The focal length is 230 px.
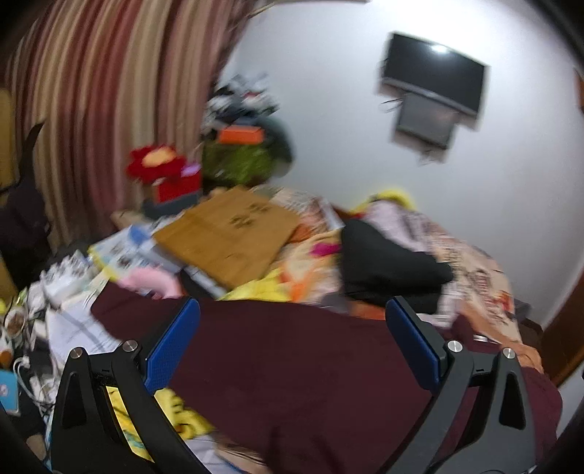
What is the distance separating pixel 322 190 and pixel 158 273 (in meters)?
1.453

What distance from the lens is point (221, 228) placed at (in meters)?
0.698

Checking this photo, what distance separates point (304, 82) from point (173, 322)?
1.888 metres

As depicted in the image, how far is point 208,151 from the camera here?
1.533 m

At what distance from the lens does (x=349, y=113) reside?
56.81 inches

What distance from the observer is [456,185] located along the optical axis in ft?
4.108

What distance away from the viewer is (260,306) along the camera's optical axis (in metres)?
0.376

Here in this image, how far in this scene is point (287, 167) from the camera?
1.832 meters

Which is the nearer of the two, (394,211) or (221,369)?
(221,369)

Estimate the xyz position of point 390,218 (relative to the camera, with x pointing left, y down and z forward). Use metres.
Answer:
(-0.344, -0.058, 0.741)

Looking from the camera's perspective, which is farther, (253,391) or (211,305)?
(211,305)

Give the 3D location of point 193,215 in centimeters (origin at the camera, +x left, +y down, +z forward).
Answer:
(33.9, -6.6, 70.9)

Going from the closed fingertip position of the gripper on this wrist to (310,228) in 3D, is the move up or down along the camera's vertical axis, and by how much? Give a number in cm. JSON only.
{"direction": "up", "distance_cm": 6.6}

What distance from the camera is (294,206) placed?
3.662 ft

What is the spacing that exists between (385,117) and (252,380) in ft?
5.410

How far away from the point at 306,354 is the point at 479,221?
65.97 inches

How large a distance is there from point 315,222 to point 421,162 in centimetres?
93.9

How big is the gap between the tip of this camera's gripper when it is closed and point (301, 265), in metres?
0.429

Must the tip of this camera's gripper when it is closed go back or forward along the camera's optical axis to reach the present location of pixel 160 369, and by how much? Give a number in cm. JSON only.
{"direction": "back", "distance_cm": 6.6}

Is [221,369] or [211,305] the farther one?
[211,305]

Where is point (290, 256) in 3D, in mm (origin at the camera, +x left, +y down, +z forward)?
(7, 61, 627)

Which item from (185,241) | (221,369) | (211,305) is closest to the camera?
(221,369)

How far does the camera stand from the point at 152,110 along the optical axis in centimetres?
112.3

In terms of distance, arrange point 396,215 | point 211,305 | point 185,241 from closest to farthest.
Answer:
1. point 211,305
2. point 185,241
3. point 396,215

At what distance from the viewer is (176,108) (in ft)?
4.247

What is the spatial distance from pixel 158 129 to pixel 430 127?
1863 mm

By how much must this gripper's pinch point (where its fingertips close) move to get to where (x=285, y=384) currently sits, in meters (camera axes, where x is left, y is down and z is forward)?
(0.009, 0.166, 0.120)
